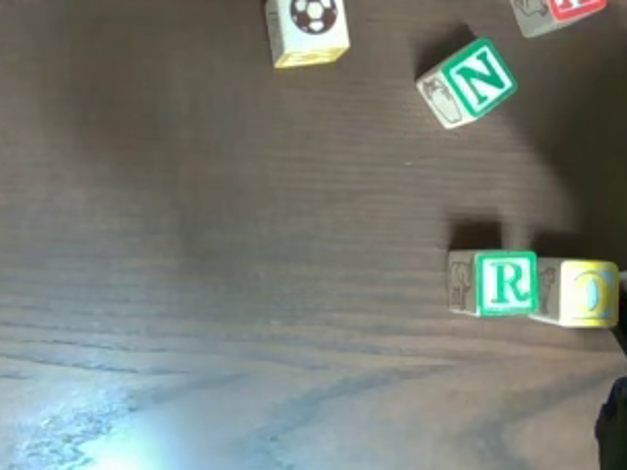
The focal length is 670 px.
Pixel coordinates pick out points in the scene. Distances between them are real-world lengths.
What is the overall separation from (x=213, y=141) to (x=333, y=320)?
10.2 cm

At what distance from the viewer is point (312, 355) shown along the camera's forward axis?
1.054ft

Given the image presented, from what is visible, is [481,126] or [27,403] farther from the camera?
[481,126]

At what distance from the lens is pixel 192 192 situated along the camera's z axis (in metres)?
0.308

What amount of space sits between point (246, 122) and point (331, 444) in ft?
0.513

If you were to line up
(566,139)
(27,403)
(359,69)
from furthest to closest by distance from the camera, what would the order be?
1. (566,139)
2. (359,69)
3. (27,403)

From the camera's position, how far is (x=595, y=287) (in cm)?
32.0

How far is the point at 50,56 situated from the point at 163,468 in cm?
19.4

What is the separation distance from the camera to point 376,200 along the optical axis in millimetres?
328

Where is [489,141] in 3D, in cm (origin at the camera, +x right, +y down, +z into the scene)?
(8.8, -4.8, 34.1)

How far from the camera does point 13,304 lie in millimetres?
291

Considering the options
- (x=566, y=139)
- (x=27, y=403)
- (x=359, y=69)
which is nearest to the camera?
(x=27, y=403)

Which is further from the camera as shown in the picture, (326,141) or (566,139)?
(566,139)

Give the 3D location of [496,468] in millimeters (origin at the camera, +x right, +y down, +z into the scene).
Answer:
(89, 114, 343)

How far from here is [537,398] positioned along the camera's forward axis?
348 millimetres

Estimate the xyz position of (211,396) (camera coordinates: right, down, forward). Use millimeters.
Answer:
(-47, 74, 311)

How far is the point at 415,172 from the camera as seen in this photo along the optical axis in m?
0.332

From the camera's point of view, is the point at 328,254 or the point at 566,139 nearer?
the point at 328,254

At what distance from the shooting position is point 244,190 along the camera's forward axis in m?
0.313

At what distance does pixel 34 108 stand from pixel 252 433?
0.179 metres

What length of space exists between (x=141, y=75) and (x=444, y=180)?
15.5 centimetres

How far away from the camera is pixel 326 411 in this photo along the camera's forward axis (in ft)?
1.060
